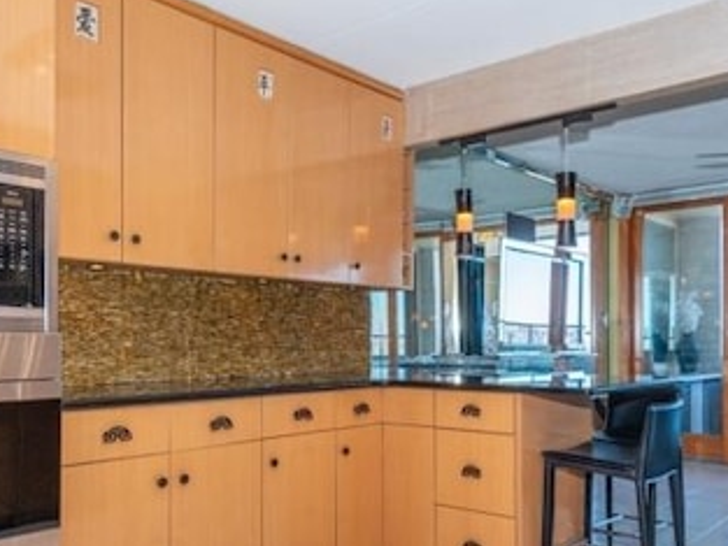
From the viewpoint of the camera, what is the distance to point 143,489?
2.29 m

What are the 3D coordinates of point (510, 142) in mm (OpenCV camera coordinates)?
(916, -788, 4257)

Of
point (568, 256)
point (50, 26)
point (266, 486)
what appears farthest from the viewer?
point (568, 256)

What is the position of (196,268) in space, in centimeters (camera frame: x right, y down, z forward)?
(-66, -1, 283)

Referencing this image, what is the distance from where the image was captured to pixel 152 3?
9.14ft

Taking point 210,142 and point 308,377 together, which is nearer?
point 210,142

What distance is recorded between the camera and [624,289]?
6412 millimetres

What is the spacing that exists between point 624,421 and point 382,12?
226 cm

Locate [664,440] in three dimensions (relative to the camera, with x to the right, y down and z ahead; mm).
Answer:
(1224, 684, 2660)

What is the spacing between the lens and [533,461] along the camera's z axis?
9.13ft

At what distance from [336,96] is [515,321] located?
2405mm

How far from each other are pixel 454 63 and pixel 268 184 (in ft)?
3.88

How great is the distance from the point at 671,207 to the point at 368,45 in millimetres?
4067

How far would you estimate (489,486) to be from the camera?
109 inches

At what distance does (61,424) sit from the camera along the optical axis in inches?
82.2

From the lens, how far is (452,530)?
113 inches

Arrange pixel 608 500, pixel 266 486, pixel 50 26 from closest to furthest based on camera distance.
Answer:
pixel 50 26
pixel 266 486
pixel 608 500

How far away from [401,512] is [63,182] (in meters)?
1.94

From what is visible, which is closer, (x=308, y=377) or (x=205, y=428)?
(x=205, y=428)

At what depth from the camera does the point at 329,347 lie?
146 inches

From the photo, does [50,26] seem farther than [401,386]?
No

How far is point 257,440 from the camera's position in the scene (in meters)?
2.65

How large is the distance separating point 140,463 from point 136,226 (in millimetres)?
880
